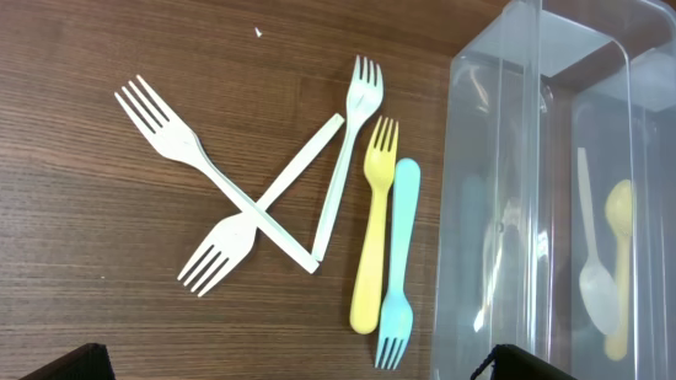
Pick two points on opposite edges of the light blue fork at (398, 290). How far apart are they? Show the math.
Actual size ~ 15.6 cm
Opposite edges: (391, 368), (412, 160)
Size in the image = sqrt((412 - 391)**2 + (368 - 160)**2) = 209 px
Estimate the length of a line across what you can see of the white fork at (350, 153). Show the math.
Actual size ~ 14.9 cm
Opposite edges: (327, 245), (373, 62)
Size in the image = sqrt((373 - 327)**2 + (245 - 62)**2) = 189 px
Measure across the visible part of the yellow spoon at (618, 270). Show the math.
Actual size ~ 15.2 cm
Opposite edges: (618, 183), (618, 359)
Size in the image = 359 - 183 = 176 px
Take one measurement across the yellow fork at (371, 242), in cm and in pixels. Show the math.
Actual size ~ 16.5 cm
Opposite edges: (363, 334), (384, 118)
Size in the image = sqrt((384 - 363)**2 + (334 - 118)**2) = 217 px
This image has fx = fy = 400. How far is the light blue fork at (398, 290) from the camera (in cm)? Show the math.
Depth = focal length * actual size / size in the image = 400 * 15.6 / 209 = 29.9 cm
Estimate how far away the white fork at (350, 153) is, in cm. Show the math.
Depth = focal length * actual size / size in the image = 400 * 14.9 / 189 = 31.5 cm
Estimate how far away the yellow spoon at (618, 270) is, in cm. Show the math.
Depth = focal length * actual size / size in the image = 400 * 15.2 / 176 = 34.5 cm
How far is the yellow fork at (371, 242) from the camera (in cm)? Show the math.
Depth = focal length * actual size / size in the image = 400 * 16.5 / 217 = 30.4 cm
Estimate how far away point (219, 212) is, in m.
0.268
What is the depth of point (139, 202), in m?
0.255
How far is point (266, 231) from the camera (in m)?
0.267
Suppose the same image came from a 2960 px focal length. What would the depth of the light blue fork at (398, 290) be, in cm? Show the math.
Depth = focal length * actual size / size in the image = 2960 * 15.6 / 209 = 220.9 cm
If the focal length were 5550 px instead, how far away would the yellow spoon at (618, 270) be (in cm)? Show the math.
Depth = focal length * actual size / size in the image = 5550 * 15.2 / 176 = 479.3 cm
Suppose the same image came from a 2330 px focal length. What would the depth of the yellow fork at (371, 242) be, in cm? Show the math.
Depth = focal length * actual size / size in the image = 2330 * 16.5 / 217 = 177.2 cm
